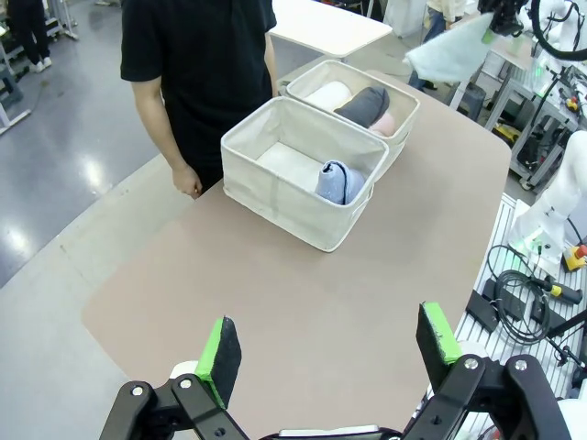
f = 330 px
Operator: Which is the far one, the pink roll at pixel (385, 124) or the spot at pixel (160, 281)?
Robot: The pink roll at pixel (385, 124) is the farther one.
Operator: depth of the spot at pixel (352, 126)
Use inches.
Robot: It's 26.3 in away.
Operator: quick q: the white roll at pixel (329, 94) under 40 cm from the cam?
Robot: Nope.
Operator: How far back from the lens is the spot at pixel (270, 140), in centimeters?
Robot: The depth is 77.7 cm.
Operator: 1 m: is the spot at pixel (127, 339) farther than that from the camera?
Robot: Nope.
